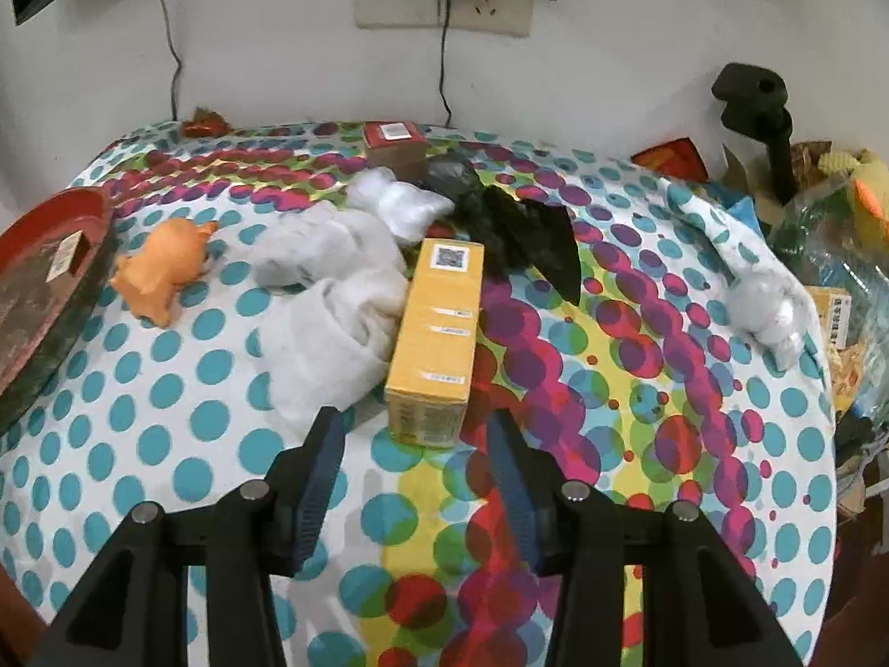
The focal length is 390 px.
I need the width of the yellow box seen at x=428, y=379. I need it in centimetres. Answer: 3.0 centimetres
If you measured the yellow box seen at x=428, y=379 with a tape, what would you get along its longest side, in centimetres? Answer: 9.8 centimetres
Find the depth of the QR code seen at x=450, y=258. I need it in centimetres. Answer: 17.9 centimetres
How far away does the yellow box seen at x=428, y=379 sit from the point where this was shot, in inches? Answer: 5.5 inches
